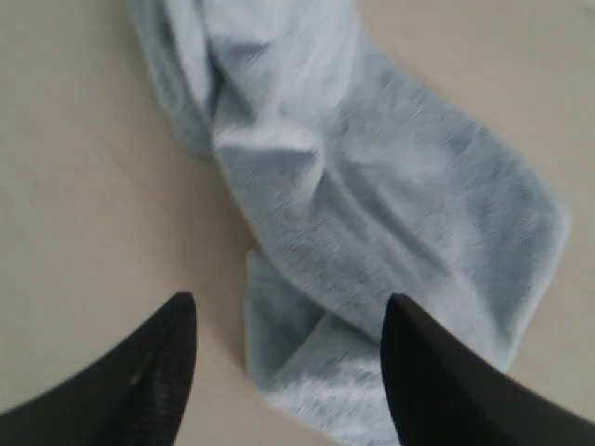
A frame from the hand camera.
Relative to the TCP, is the cloth near [373, 192] off to the right?
[A] No
[B] Yes
B
